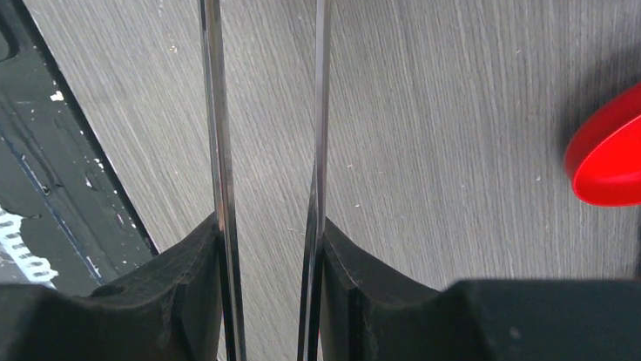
Operator: How far does the hand need to go straight ahead to be even with the red lid at (605, 182)? Use a full sentence.
Robot: Only counting the approach direction, the red lid at (605, 182) is forward of the fingertip plane by 8.1 cm.
Operator: does the gripper need to shift left to line up with the red lid at (605, 182)
Robot: No.
